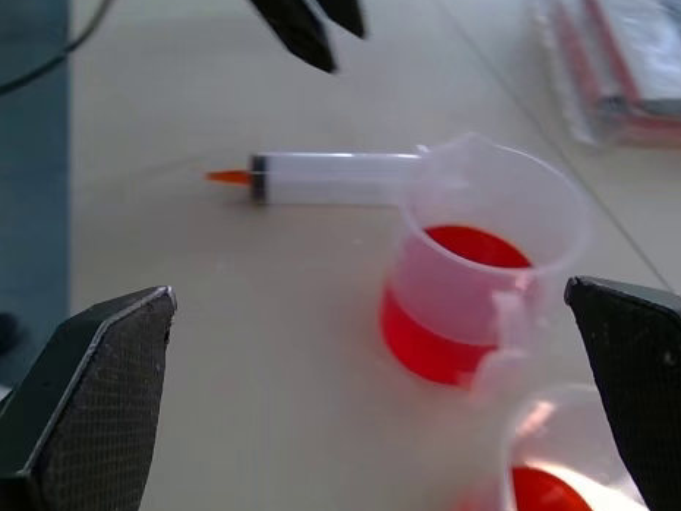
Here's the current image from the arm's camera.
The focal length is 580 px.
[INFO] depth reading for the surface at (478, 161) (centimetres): 31.0
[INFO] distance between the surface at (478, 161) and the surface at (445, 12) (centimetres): 37.3
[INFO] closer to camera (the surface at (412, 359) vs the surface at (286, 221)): surface at (412, 359)
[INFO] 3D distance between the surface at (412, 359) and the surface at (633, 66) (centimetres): 32.5
